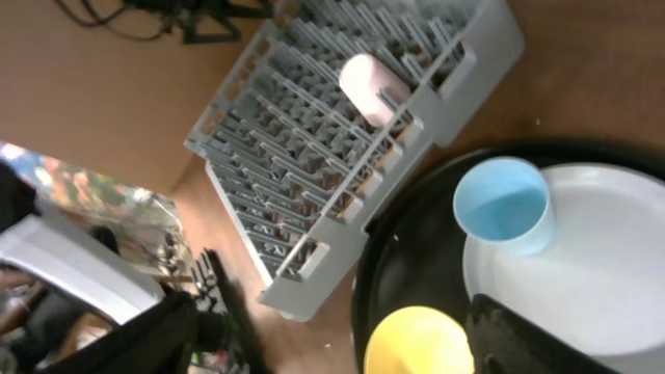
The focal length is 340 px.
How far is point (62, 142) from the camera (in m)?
0.76
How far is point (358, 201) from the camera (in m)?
0.42
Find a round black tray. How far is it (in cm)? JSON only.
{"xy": [409, 265], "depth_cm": 41.5}
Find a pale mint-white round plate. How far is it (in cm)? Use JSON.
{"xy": [583, 287], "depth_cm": 29.8}
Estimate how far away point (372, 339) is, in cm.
35.7
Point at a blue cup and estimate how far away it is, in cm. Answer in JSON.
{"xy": [502, 202], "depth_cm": 33.8}
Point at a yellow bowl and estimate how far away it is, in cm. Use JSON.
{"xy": [419, 344], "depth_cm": 36.5}
